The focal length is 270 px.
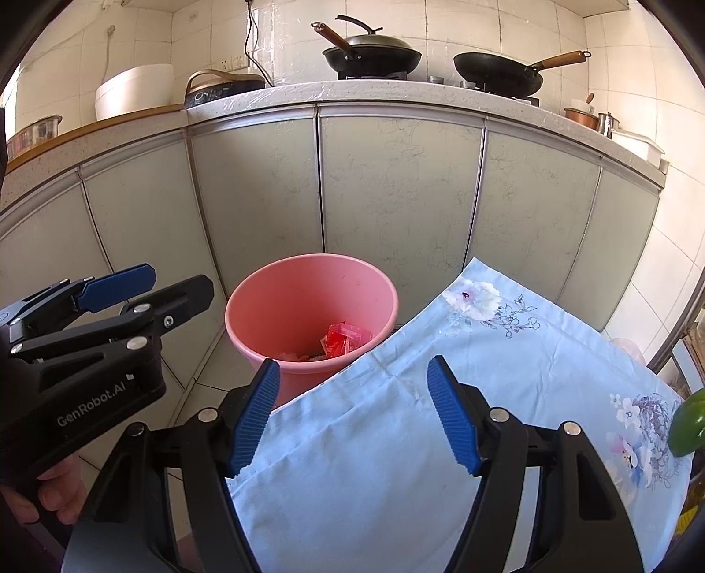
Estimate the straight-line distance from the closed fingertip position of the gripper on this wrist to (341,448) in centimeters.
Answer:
11.8

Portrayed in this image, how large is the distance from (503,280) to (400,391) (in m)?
0.25

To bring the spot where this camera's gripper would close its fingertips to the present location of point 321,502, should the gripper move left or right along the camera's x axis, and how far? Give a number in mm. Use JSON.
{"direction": "left", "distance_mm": 27}

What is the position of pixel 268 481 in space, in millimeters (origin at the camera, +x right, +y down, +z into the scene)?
(-72, 157, 176)

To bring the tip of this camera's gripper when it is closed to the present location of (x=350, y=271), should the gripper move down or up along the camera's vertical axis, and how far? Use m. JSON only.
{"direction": "up", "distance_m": 0.069}

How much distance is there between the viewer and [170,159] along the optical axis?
525 millimetres

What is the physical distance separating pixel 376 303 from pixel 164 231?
586mm

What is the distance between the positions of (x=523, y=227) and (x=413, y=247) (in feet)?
1.07

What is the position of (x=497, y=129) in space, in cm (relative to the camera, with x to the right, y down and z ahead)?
(33.9, -38.6, 49.1)

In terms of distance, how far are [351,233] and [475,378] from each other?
54.4 centimetres

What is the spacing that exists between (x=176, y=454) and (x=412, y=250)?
730 millimetres

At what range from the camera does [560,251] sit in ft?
2.14

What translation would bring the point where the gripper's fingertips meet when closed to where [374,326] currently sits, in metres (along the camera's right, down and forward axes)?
(0.029, 0.016, 0.281)

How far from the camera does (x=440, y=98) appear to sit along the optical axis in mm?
463

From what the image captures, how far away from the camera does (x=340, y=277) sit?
17.06 inches

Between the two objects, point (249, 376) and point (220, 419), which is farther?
point (249, 376)

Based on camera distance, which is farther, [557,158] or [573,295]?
[573,295]

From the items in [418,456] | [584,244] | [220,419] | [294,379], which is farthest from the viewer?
[584,244]

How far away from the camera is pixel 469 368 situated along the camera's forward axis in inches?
10.72

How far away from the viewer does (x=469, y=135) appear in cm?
51.6

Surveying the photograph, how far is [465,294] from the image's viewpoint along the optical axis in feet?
1.20

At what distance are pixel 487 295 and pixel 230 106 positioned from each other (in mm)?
702

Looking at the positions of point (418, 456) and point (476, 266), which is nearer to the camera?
point (418, 456)

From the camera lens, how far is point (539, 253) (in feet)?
2.20

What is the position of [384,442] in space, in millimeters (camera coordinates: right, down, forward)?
(25, 128, 204)

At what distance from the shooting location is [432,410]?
0.23 m

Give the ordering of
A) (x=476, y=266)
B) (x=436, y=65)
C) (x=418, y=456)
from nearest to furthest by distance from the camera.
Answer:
(x=418, y=456), (x=476, y=266), (x=436, y=65)
